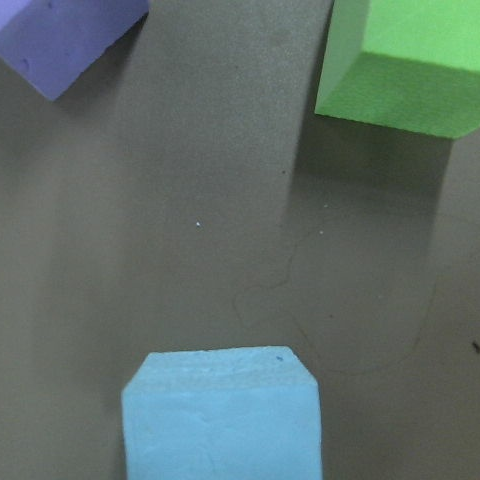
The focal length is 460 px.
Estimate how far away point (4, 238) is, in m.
0.199
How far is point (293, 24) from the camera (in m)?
0.199
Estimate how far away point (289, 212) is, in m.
0.196
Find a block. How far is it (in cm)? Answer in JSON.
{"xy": [232, 414], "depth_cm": 13.5}
